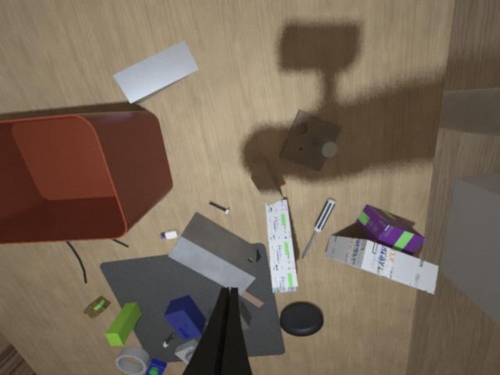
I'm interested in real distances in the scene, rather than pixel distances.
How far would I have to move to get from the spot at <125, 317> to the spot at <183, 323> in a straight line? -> 5.8 in
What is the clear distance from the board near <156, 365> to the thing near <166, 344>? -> 3.6 in
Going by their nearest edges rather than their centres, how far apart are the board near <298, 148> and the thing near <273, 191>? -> 0.9 in
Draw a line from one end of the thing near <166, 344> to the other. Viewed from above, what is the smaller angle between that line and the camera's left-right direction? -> 53°
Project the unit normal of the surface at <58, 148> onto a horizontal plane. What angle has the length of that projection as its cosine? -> 90°
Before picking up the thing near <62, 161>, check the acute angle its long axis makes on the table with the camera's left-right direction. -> 5°
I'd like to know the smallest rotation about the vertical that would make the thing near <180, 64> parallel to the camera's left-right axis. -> 26°
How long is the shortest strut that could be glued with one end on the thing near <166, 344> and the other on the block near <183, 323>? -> 2.2 in
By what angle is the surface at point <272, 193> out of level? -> 0°
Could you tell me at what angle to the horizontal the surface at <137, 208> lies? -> 90°
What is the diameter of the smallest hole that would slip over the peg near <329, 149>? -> 0.9 in
